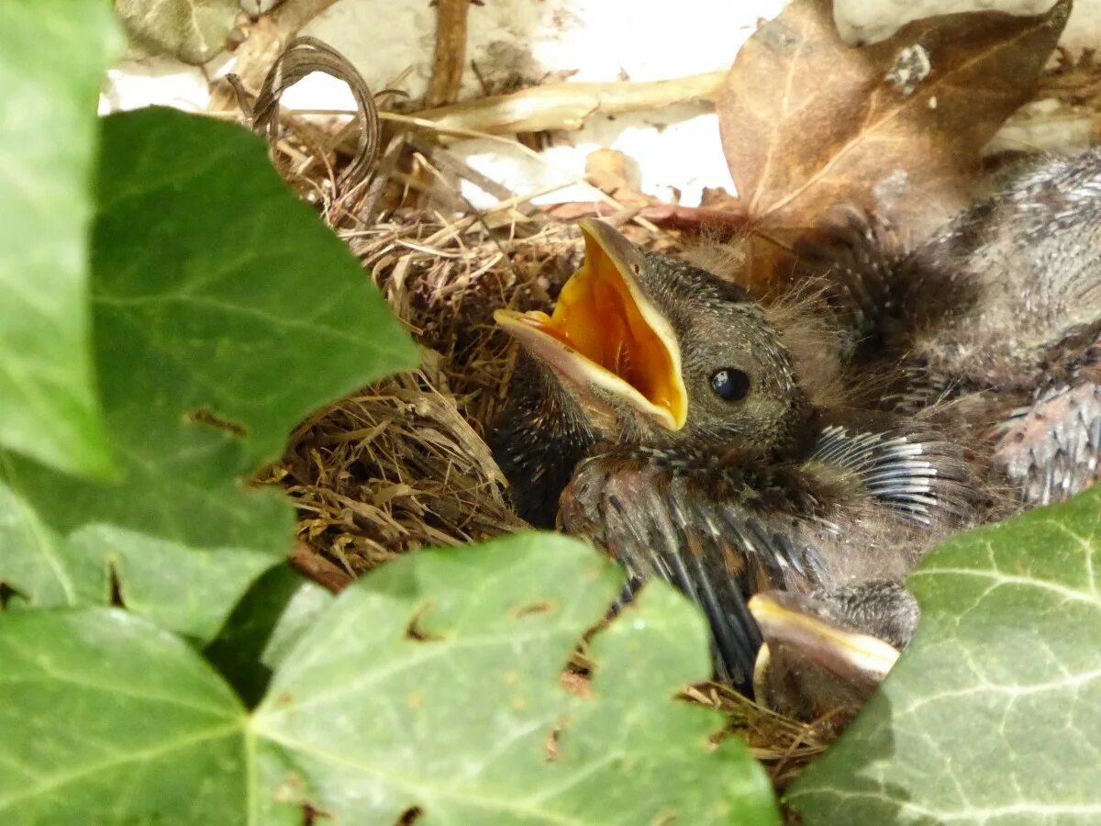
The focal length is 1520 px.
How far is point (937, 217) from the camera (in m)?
0.23
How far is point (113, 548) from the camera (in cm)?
13.8
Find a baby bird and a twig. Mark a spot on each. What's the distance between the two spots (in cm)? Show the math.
Baby bird: pixel (717, 450), depth: about 21.3 cm
Twig: pixel (568, 105), depth: about 22.7 cm
Offset in the image plane: about 5.5 cm
Depth offset = 22.7 - 21.3 = 1.4 cm
Distance = sqrt(offset in the image plane^2 + depth offset^2) = sqrt(5.5^2 + 1.4^2) = 5.7 cm
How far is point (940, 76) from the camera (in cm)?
22.5
